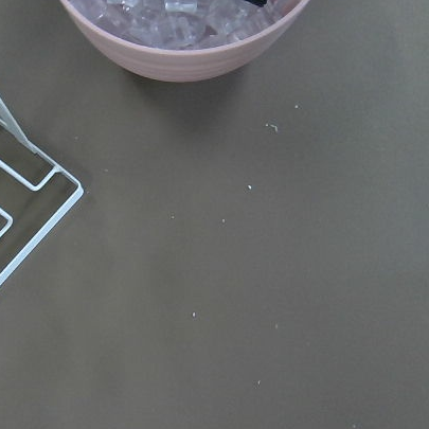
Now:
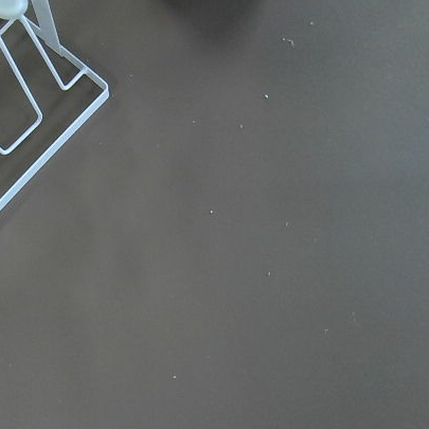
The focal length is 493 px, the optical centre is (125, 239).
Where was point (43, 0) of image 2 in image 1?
[4, 108]
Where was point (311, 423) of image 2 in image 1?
out of view
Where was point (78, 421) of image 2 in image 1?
out of view
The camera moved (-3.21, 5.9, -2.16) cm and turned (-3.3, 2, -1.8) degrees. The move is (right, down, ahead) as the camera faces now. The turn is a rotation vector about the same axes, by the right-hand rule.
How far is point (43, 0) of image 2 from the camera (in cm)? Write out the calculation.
In image 1: (4, 108)
Lens distortion: small
Corrected for the turn = (4, 108) rotated by (3.3, -2, 1.8) degrees = (-12, 72)
Disparity in y = 72 - 0 = 72 px
Pixels from centre = 72 - 239 = -167 px
Depth = (focal length * move down - pixels from centre * move ahead) / disparity = (493 * 5.9 - (-167) * (-2.16)) / 72 = (2908.7 - 360.72) / 72 = 2547.98 / 72 = 35.4 cm
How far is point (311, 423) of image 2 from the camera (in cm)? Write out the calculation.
In image 1: out of view, so can't triangulate
Depth: about 36.7 cm
